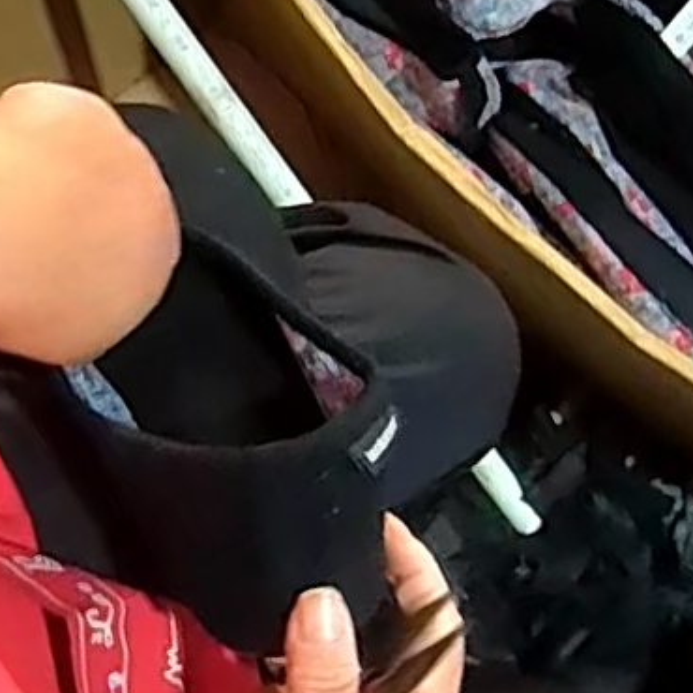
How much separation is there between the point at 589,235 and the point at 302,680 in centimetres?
45.1

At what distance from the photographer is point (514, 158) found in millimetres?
776

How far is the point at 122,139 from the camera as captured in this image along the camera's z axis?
36.6cm

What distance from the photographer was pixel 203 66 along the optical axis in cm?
67.3

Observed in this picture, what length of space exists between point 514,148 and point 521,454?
0.742 ft

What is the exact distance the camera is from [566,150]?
0.794 metres

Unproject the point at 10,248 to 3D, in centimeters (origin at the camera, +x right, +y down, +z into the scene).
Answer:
(-10.6, -3.1, 32.9)

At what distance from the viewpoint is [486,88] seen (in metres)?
0.762

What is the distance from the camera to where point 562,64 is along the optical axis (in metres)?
0.809

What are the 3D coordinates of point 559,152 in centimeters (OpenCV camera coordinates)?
(15.8, -14.4, 79.6)

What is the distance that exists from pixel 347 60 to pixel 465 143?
176mm

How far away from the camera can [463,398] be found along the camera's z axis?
0.488 metres

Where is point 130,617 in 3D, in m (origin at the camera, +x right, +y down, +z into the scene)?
(-0.083, 0.103, 0.398)

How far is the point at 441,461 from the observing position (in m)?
0.508

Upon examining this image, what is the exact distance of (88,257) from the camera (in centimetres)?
34.8
